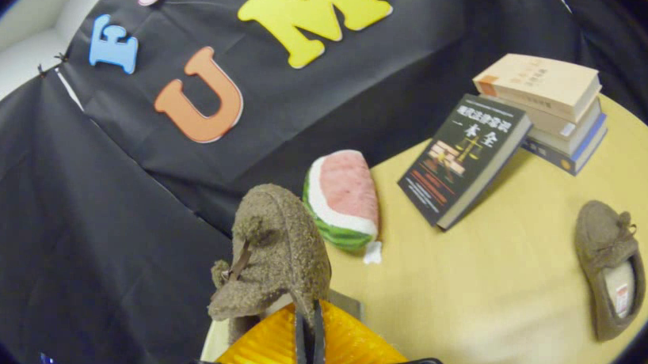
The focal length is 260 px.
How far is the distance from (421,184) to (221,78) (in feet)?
2.253

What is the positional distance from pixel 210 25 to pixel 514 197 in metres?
0.954

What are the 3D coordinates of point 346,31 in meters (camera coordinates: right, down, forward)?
(0.069, -0.488, 0.600)

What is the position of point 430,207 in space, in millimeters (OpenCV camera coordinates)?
(197, 52, 442)

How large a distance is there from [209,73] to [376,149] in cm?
62.3

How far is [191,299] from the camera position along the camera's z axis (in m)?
0.849

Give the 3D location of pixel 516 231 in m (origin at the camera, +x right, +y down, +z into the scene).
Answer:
(0.310, 0.088, 0.316)

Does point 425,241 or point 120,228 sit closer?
point 425,241

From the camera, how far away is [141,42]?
0.609 meters

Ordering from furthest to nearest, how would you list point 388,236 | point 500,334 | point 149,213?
point 149,213 → point 388,236 → point 500,334

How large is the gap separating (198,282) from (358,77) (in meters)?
1.063

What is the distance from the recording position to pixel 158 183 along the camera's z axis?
92.6 cm

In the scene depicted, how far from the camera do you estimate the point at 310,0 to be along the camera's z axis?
541 mm

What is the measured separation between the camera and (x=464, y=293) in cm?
29.9

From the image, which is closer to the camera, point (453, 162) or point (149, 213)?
point (453, 162)

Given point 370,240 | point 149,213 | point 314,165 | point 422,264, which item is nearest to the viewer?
point 422,264

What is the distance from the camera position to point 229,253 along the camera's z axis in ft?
3.434

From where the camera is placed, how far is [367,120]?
75.5cm

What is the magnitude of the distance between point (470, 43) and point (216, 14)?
78.2 cm

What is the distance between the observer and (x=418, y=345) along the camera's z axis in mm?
272

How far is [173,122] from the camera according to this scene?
813 mm

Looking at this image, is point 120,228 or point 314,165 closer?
point 314,165

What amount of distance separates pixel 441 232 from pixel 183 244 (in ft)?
3.153
